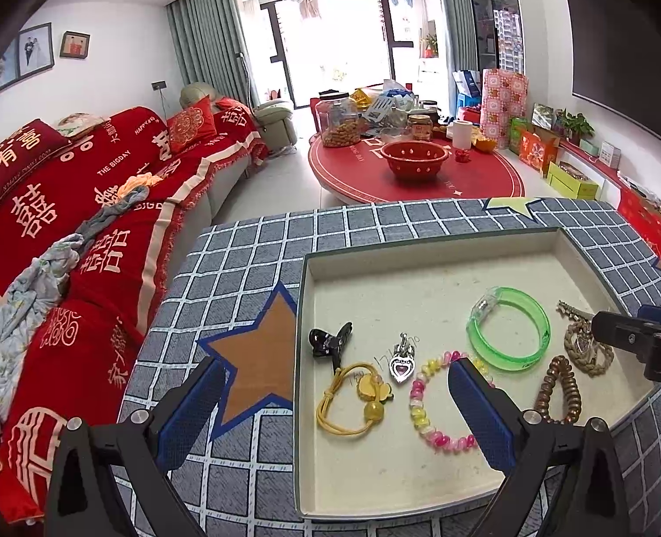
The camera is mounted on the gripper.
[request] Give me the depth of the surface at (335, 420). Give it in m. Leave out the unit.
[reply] 0.162
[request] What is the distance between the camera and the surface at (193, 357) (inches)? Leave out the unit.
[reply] 8.7
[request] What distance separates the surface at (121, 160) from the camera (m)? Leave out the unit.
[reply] 1.183
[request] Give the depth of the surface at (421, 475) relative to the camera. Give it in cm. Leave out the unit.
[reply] 12.4
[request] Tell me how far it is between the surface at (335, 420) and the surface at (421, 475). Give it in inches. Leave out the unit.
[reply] 2.7
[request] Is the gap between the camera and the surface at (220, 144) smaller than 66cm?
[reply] Nope
